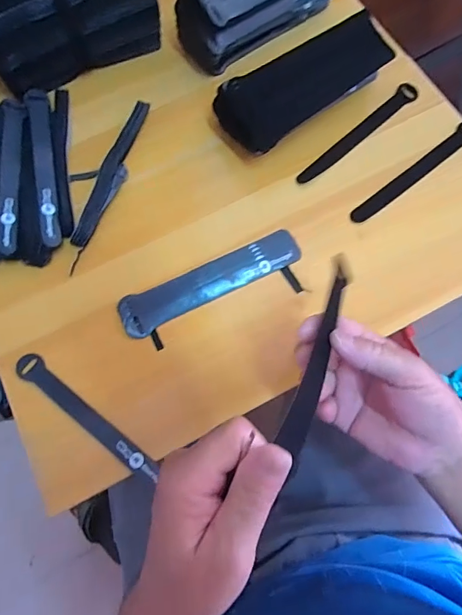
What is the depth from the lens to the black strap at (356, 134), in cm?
50.5
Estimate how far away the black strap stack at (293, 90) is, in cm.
48.9
